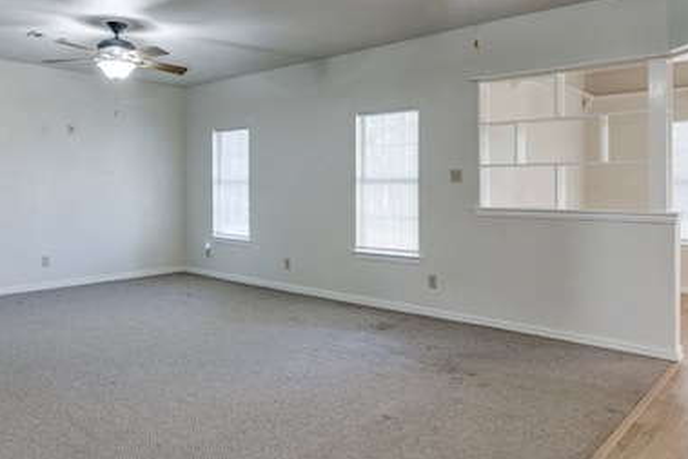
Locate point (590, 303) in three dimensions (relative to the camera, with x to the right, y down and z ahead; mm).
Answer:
(1844, 543, 4424)

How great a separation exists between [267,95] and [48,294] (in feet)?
10.7

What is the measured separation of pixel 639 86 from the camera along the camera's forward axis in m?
6.82

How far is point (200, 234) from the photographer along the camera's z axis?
753 cm

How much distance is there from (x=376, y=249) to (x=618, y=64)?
2.67 metres

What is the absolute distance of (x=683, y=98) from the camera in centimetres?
652

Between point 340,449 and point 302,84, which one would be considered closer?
point 340,449

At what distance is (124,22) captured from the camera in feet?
14.7

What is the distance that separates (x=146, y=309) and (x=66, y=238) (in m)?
1.86

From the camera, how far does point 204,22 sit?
4531 millimetres

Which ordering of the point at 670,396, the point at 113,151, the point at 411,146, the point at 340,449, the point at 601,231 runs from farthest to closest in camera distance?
the point at 113,151 → the point at 411,146 → the point at 601,231 → the point at 670,396 → the point at 340,449

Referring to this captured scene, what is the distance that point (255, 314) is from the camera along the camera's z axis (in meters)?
5.30

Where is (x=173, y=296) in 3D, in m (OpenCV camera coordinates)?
(-1.83, 0.70, 6.06)

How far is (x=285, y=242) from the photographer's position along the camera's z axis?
643 centimetres

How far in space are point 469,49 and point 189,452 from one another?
12.6ft

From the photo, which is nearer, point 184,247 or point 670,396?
point 670,396

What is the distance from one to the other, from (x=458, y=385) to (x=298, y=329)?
1656mm

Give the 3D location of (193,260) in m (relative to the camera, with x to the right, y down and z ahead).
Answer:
(-2.05, 0.40, 7.68)

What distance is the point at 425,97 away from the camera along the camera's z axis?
5.17 metres

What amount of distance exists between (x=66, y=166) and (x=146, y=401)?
4.26 metres

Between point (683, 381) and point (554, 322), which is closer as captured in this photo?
point (683, 381)

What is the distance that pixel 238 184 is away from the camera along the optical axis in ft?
23.2

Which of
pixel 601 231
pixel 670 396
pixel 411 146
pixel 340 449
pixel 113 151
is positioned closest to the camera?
pixel 340 449
